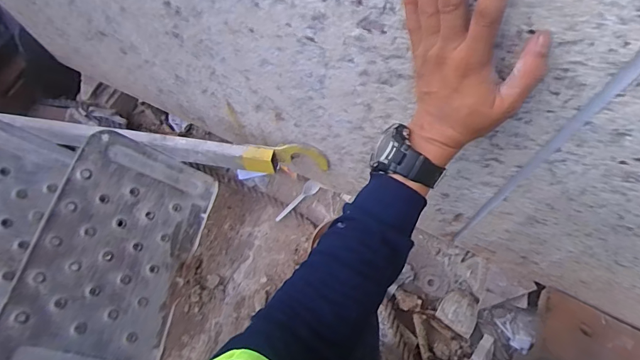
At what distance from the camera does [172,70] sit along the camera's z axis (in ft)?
2.385

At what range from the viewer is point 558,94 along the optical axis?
0.357 m

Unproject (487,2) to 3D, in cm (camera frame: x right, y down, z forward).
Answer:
(11.6, -12.2, 28.8)

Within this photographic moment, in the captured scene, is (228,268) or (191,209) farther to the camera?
(228,268)

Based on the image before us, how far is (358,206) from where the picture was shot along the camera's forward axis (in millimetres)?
402

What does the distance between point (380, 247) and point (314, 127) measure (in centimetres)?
31.1

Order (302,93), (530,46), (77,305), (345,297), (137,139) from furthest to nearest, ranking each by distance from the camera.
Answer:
(137,139) > (77,305) > (302,93) > (345,297) > (530,46)

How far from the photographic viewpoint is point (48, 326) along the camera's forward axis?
60.0 cm

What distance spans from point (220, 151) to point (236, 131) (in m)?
0.116

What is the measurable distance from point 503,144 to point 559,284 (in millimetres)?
417

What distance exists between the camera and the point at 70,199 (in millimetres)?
661

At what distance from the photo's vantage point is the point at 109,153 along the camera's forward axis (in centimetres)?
72.1

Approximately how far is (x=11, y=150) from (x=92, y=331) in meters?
0.395

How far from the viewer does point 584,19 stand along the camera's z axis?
29.1 cm

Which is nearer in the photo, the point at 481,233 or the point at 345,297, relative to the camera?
the point at 345,297

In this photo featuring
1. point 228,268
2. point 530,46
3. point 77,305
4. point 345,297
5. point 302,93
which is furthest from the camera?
point 228,268

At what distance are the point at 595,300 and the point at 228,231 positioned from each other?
745 mm

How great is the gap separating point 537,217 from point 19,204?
2.865ft

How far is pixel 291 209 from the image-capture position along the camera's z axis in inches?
37.11

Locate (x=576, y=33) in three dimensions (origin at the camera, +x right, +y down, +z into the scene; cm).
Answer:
(18.8, -10.7, 30.2)

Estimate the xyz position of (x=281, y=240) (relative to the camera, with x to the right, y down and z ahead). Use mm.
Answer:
(-89, 140, 935)

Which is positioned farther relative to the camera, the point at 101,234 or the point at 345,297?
the point at 101,234

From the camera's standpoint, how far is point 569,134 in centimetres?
39.3
